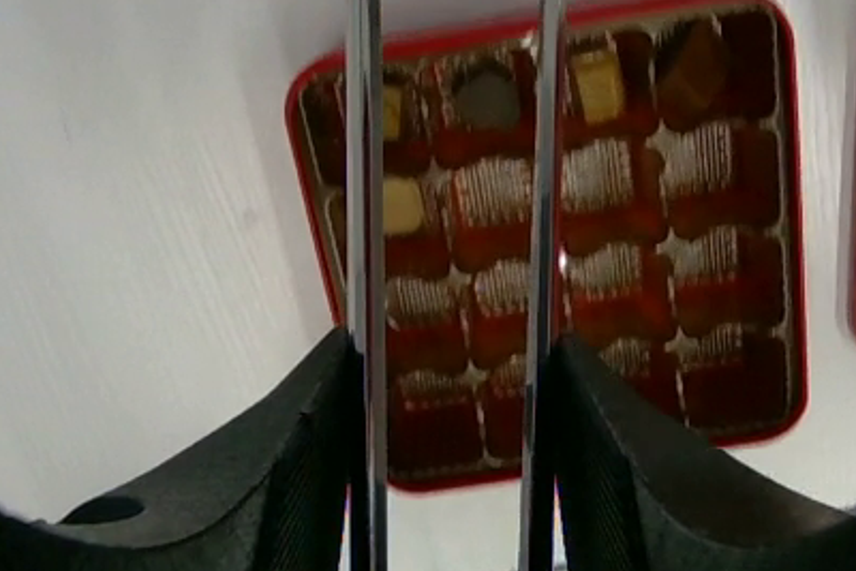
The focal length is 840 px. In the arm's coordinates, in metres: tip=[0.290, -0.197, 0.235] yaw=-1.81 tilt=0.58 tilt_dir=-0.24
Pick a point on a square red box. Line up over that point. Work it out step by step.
Square red box: pixel (795, 266)
Where the gripper would land: (455, 151)
Offset right in the image ≈ 0.131 m
Offset up in the image ≈ -0.040 m
Image right, in the arm's axes = (cos(yaw), sin(yaw)) = (cos(-1.81), sin(-1.81)) = (-0.237, -0.972)
Image up, in the arm's axes = (-sin(yaw), cos(yaw)) = (0.972, -0.237)
Move = offset right × image right + offset up × image up = 0.131 × (-0.237, -0.972) + (-0.040) × (0.972, -0.237) = (-0.070, -0.118) m
Goal = tip + move = (0.290, -0.197) + (-0.070, -0.118) = (0.220, -0.315) m
Length of the move = √((-0.070)² + (-0.118)²) = 0.137 m
Lined up before moving (within 0.02 m)? 0.137 ≥ 0.02, so no
